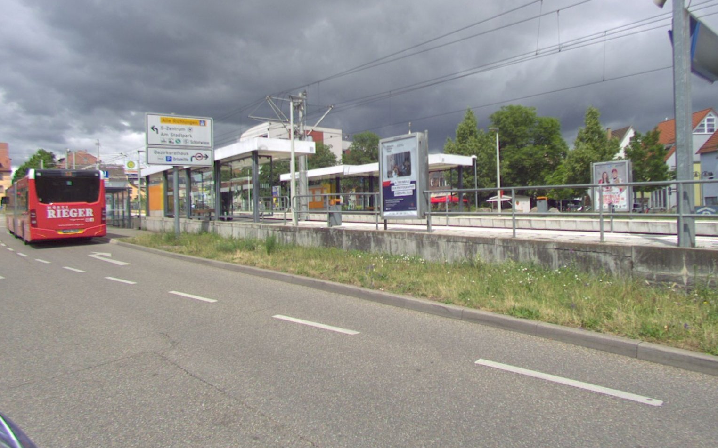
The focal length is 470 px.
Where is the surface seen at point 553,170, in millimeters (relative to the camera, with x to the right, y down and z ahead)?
(23664, -6286, 55642)

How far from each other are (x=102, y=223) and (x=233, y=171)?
579cm

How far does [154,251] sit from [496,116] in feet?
163

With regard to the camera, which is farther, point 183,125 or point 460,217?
point 183,125

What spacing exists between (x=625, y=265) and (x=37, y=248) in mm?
23029

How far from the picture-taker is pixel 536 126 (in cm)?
5633

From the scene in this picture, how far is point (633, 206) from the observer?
55.0 ft

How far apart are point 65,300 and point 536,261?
8.15 meters

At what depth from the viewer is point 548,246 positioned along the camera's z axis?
762 cm

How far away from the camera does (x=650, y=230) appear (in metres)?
14.3

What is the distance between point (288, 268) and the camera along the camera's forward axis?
1087 centimetres

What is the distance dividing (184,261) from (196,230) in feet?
27.0

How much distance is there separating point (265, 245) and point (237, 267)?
101 inches

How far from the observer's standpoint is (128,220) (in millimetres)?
34148

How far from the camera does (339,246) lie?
12.4m

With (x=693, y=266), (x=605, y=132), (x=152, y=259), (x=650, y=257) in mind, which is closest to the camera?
(x=693, y=266)

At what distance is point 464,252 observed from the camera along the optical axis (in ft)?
29.9

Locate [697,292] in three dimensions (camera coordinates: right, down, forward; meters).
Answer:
(4.41, 0.86, 5.92)

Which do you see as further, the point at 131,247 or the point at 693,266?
the point at 131,247

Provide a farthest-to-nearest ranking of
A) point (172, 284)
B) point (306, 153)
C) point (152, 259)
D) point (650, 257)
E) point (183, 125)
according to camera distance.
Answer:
point (183, 125) → point (306, 153) → point (152, 259) → point (172, 284) → point (650, 257)

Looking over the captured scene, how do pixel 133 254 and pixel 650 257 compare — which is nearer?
pixel 650 257

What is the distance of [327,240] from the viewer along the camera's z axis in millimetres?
12829

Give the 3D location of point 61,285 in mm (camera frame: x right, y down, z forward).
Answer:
(-6351, 1265, 10507)
